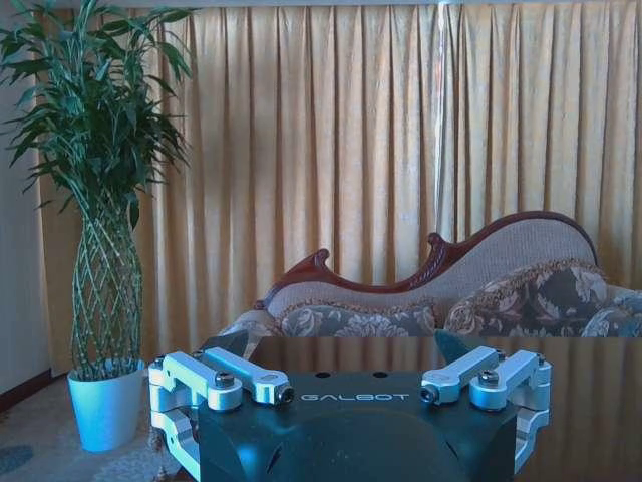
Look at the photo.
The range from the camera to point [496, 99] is 8 feet.
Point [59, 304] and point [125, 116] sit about 5 feet from each other.
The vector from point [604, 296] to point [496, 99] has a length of 5 feet.
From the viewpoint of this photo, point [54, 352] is 8 feet away.
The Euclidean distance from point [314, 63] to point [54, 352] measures 8 feet.
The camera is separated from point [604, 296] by 5 feet.
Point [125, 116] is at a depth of 6 feet.
